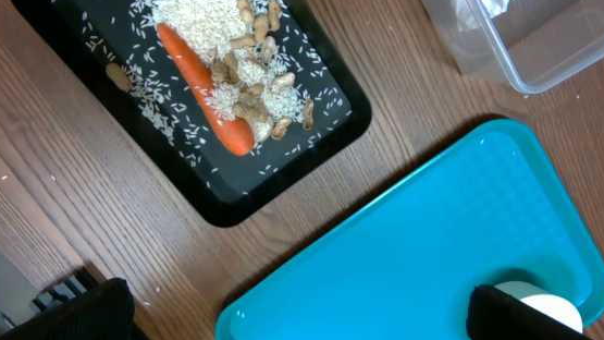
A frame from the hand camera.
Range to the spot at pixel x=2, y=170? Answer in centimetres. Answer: 34.1 cm.
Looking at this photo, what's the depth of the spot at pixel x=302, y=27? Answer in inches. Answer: 12.9 in.
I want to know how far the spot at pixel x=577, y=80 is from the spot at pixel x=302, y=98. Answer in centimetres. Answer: 29.0 cm.
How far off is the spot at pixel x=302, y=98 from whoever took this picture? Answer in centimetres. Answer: 34.6 cm.
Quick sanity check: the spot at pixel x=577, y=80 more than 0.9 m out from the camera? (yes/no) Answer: No.
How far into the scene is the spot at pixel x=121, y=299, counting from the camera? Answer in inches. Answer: 3.5 in.
